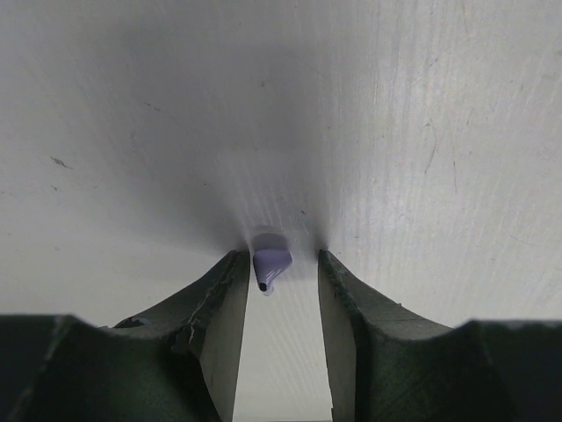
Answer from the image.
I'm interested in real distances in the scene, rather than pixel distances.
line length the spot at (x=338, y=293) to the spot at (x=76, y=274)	134 millimetres.
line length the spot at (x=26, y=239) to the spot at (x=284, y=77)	132 millimetres.
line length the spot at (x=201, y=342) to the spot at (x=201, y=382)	8 millimetres.
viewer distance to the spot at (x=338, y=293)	94 millimetres.
